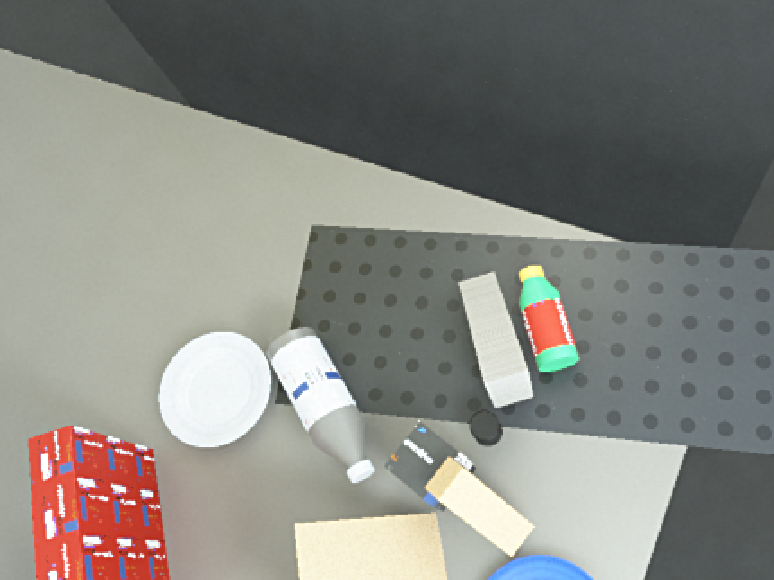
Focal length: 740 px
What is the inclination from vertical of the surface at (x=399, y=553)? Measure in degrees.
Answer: ~37°
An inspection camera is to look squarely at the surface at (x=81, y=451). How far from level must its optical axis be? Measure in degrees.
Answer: ~1°
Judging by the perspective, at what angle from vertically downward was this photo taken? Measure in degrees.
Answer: ~25°
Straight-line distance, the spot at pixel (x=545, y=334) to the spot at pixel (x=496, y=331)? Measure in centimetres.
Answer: ~6.3 cm
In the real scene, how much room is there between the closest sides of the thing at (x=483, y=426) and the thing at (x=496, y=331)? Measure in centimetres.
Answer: ~1.3 cm
